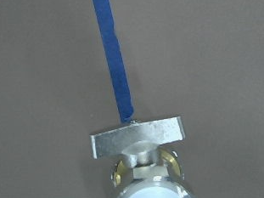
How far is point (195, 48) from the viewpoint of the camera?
0.245 m

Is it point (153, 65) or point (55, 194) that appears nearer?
point (153, 65)

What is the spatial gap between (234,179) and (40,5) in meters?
0.169

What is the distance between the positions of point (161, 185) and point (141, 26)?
100 mm

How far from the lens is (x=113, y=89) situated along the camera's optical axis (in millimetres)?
251

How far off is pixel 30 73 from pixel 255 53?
0.143 m

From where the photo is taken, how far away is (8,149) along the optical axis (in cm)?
26.1

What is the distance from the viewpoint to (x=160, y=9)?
0.784ft

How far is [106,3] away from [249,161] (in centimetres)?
13.9

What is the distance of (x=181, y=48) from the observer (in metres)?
0.245

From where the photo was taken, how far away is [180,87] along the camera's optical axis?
0.251 meters

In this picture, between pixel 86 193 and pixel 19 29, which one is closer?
pixel 19 29

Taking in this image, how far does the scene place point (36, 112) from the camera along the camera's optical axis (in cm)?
25.5

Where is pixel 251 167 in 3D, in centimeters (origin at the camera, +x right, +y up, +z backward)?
(7.9, -4.5, -26.3)

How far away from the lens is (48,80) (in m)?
0.250

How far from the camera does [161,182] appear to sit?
7.68 inches

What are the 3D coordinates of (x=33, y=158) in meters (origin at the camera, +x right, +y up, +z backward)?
(-0.065, -0.039, -0.262)

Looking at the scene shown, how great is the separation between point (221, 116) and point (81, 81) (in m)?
0.093

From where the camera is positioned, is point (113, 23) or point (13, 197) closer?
point (113, 23)

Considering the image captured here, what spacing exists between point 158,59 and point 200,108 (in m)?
0.042

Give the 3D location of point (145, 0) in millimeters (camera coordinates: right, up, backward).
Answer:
(8, 61, -238)
